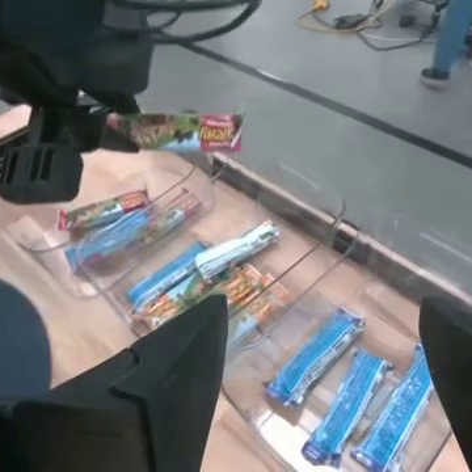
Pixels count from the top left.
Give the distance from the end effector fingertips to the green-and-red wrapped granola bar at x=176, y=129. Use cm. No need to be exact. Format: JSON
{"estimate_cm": 30}
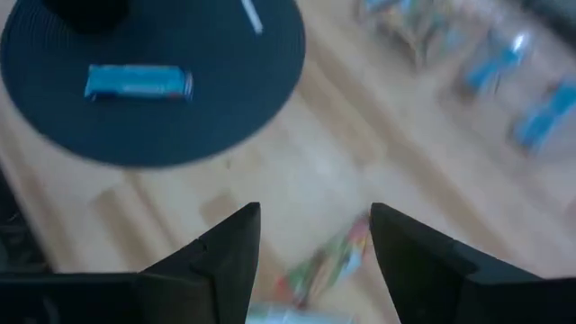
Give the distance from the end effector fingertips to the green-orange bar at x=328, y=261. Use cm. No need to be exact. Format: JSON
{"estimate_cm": 21}
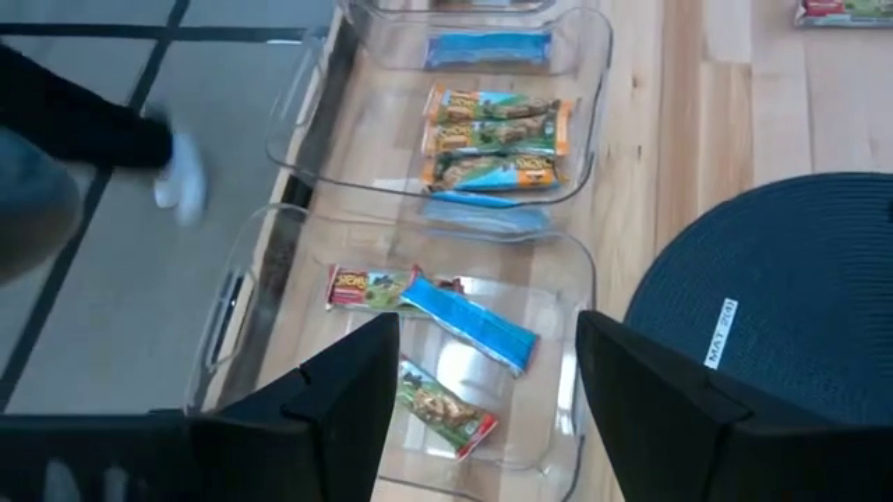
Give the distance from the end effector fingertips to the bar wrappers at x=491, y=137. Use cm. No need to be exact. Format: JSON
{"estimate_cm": 33}
